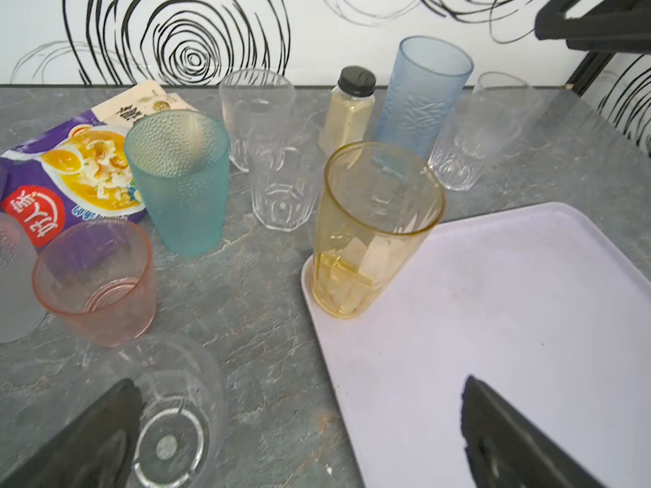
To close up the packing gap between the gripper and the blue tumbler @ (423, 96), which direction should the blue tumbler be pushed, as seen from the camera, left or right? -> Left.
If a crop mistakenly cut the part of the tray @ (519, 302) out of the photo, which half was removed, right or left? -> Right.
